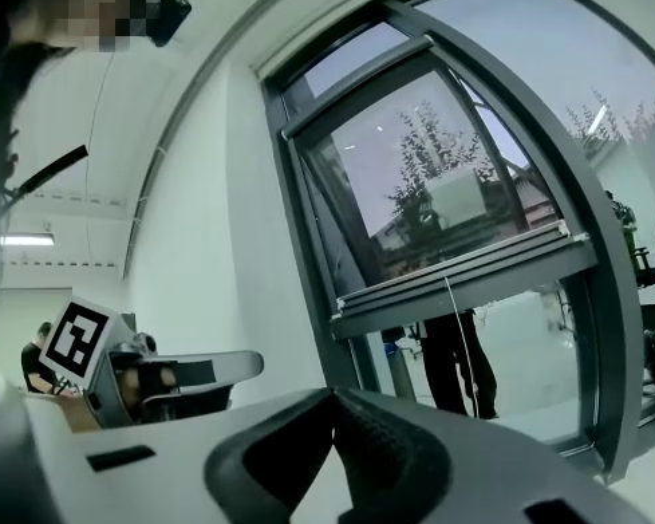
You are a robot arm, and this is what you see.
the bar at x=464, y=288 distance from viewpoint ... 42.9 cm
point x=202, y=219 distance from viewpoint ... 62.4 cm
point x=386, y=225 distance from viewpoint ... 59.1 cm
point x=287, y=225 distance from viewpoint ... 71.4 cm
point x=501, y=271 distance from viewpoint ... 38.3 cm
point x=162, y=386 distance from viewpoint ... 10.9 cm
